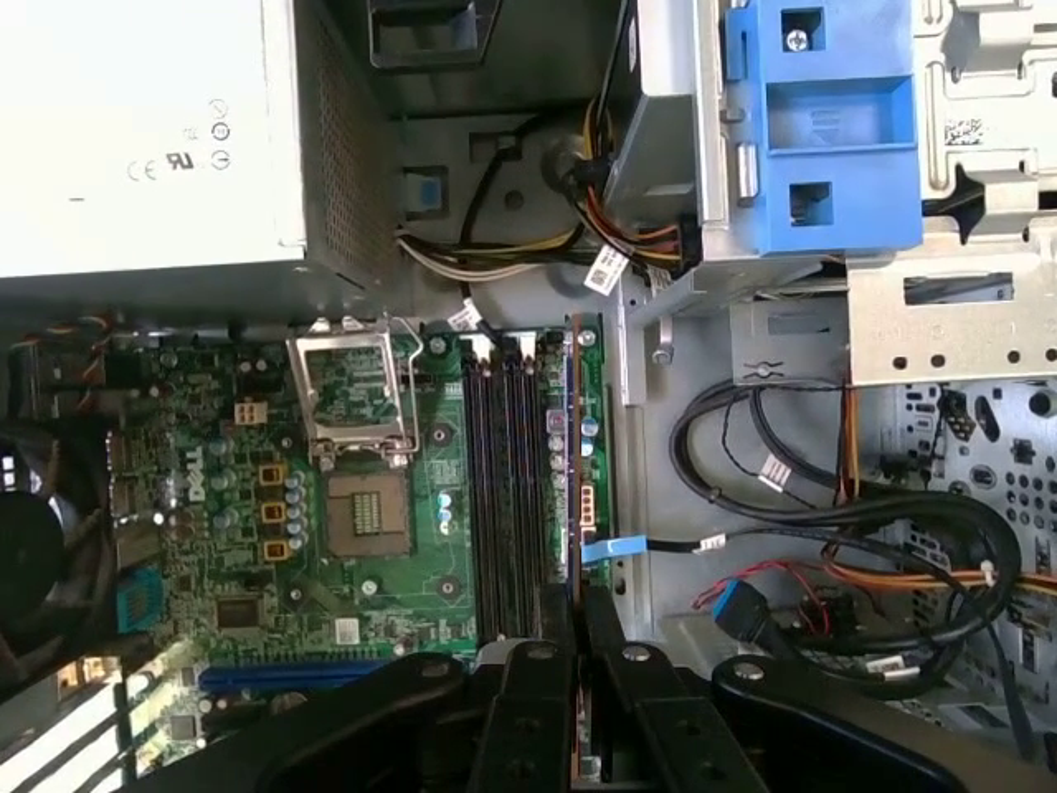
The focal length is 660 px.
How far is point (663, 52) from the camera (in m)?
0.168
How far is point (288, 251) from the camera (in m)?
0.174
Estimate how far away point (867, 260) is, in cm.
17.1
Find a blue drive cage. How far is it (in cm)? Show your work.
Location: (820, 70)
Edge pixels: (731, 128), (914, 121)
Span in the image = sqrt((914 - 731)**2 + (128 - 121)**2) = 183 px
Actual span ~ 4.6 cm
Distance = focal length * actual span / span in the image = 660 * 4.6 / 183 = 16.6 cm
